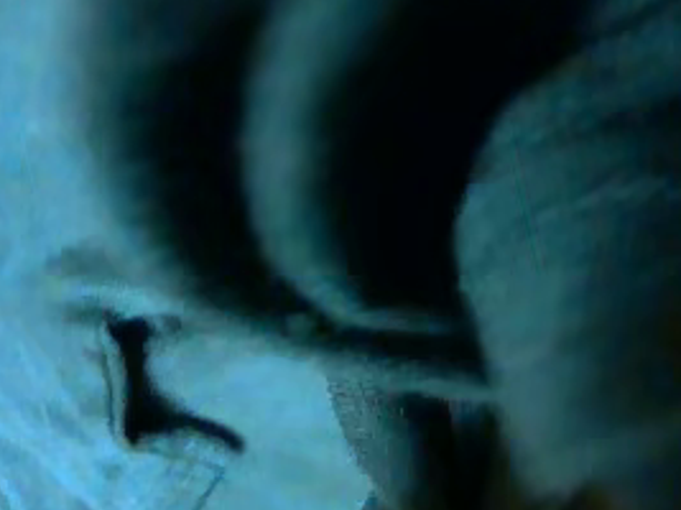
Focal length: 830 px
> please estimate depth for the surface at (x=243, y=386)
271 mm.
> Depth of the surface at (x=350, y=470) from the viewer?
269 mm.
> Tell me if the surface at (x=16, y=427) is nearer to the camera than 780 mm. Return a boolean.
True
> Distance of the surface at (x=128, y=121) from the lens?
236 mm.
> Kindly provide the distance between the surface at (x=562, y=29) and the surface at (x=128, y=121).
122 mm.
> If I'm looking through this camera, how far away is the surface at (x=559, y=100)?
172 mm.
